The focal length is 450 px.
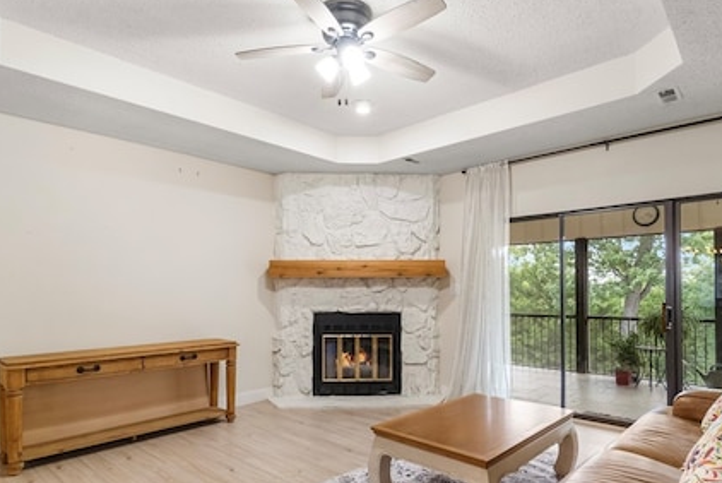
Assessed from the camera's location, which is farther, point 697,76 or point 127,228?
point 127,228

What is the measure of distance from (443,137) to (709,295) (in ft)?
8.10

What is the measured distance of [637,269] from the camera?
403 cm

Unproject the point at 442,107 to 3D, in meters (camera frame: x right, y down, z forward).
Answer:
(0.69, -1.11, 3.94)

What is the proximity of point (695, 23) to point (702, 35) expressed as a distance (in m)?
0.14

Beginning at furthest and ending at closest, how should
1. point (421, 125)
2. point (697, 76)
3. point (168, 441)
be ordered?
point (421, 125), point (168, 441), point (697, 76)

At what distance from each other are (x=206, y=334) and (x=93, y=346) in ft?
3.26

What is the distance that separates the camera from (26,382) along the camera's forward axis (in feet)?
9.59

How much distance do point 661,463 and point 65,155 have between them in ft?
14.3

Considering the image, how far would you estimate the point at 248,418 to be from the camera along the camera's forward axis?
4.08 metres

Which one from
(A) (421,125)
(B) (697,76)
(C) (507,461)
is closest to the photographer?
(C) (507,461)

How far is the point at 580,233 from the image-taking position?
4.29m

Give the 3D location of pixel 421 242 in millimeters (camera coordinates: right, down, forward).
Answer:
(680, 34, 5070)

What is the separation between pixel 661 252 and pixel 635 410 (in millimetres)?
1522

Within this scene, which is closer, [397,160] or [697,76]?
[697,76]

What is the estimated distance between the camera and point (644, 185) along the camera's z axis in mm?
3794

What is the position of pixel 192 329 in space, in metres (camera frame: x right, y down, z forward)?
(-1.62, 0.87, 4.30)

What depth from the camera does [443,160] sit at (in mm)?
4585

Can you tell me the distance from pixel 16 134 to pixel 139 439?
2479 millimetres

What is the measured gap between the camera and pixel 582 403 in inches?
171

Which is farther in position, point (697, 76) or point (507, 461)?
point (697, 76)

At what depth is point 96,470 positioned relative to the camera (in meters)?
2.89

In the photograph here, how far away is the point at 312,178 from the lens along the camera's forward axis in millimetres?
5034
